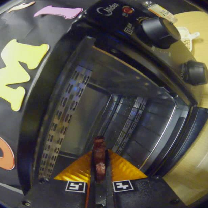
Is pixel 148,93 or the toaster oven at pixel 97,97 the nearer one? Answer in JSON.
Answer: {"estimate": "pixel 148,93"}
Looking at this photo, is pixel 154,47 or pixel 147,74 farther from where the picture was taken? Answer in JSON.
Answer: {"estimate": "pixel 147,74"}
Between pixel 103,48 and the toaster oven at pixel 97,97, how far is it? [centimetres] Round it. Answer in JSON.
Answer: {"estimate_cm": 22}
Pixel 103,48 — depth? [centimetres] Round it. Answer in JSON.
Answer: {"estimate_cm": 8}
